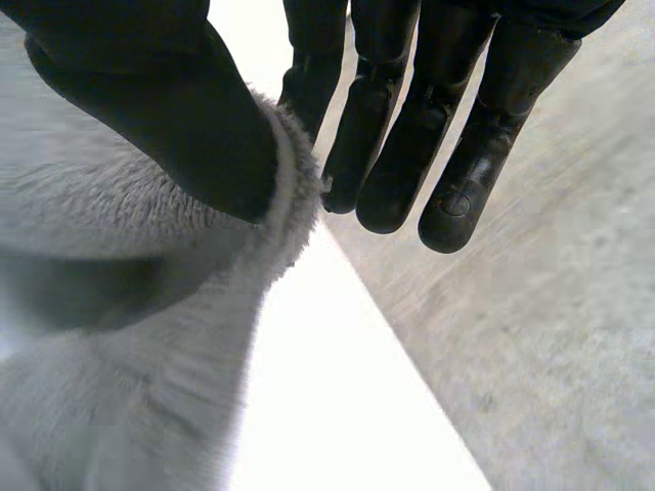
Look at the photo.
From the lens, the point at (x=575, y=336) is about 0.582 m away.
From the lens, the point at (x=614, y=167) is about 0.578 m away.
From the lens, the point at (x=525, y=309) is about 0.625 m away.
